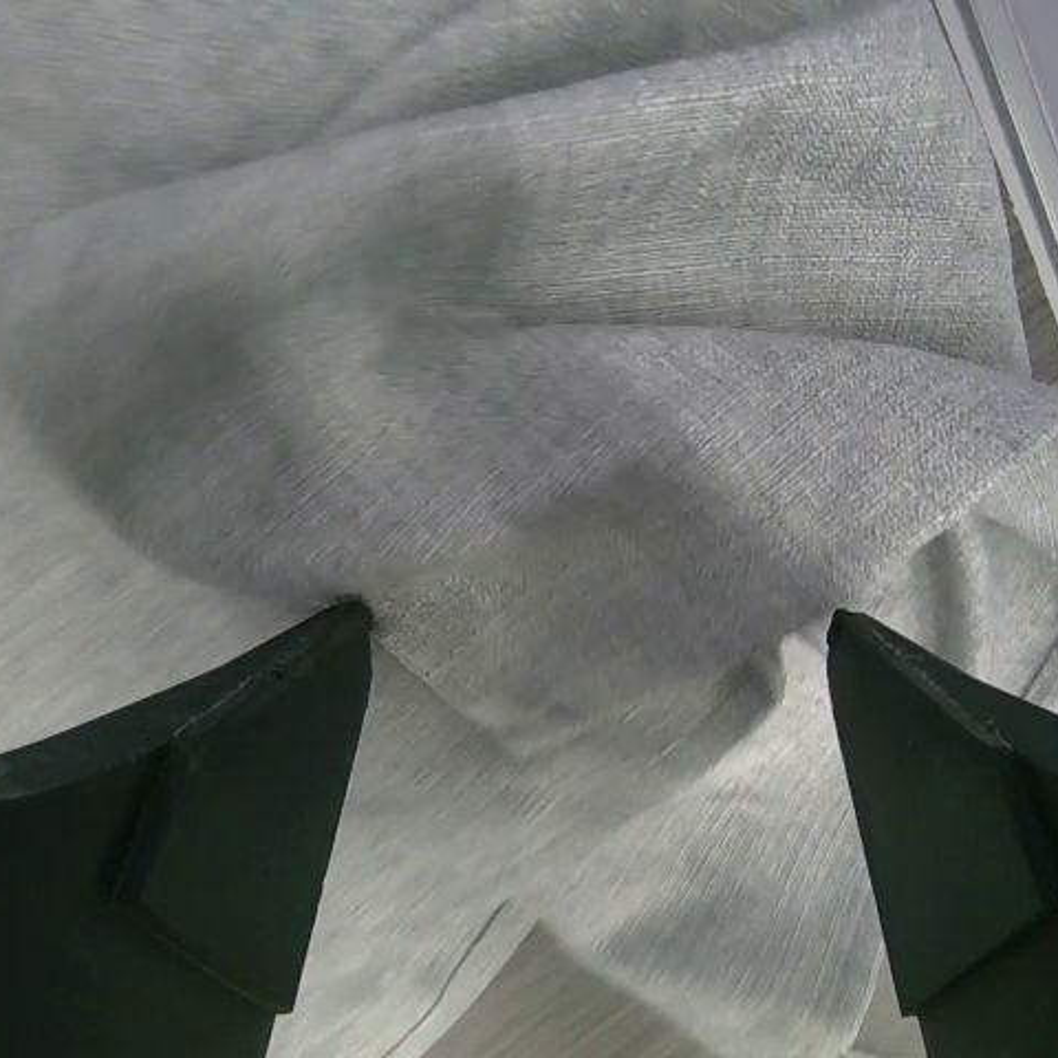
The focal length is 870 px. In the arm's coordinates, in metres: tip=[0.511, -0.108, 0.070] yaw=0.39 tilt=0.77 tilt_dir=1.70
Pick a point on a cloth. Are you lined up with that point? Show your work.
Cloth: pixel (576, 331)
Going straight down, the gripper lands at: (586, 621)
Offset right in the picture ≈ -0.001 m
Offset up in the picture ≈ 0.051 m
Picture right, in the arm's axes = (cos(yaw), sin(yaw)) = (cos(0.39), sin(0.39)) = (0.925, 0.380)
Picture up, in the arm's axes = (-sin(yaw), cos(yaw)) = (-0.380, 0.925)
Move = offset right × picture right + offset up × picture up = -0.001 × (0.925, 0.380) + 0.051 × (-0.380, 0.925) = (-0.020, 0.047) m
Target = tip + move = (0.511, -0.108) + (-0.020, 0.047) = (0.491, -0.061) m
Distance to move = √((-0.020)² + 0.047²) = 0.051 m
Lined up (within 0.02 m)? 0.051 ≥ 0.02, so no
